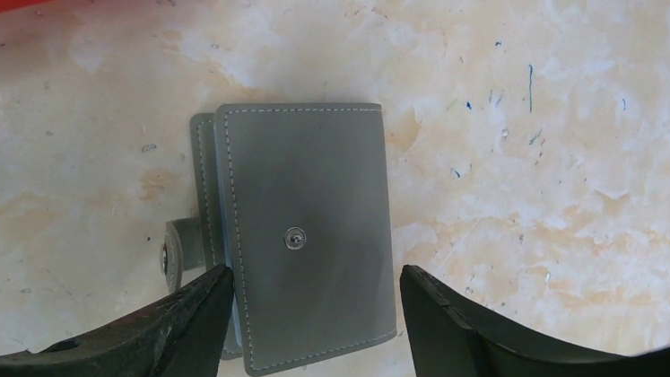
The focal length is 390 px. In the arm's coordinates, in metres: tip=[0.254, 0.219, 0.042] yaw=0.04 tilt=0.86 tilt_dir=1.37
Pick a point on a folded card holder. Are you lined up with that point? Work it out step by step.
Folded card holder: at (307, 216)
Spot straight below the gripper: (314, 268)
Gap right in the image ≈ -0.003 m
Gap up in the image ≈ 0.021 m
Image right, in the arm's axes = (cos(yaw), sin(yaw)) = (cos(0.04), sin(0.04)) = (0.999, 0.040)
Image up, in the arm's axes = (-sin(yaw), cos(yaw)) = (-0.040, 0.999)
Move = gap right × image right + gap up × image up = -0.003 × (0.999, 0.040) + 0.021 × (-0.040, 0.999) = (-0.004, 0.021) m
Goal = tip + move = (0.254, 0.219) + (-0.004, 0.021) = (0.250, 0.240) m
Length of the move = √((-0.004)² + 0.021²) = 0.021 m
Lined up (within 0.02 m)? 0.021 ≥ 0.02, so no
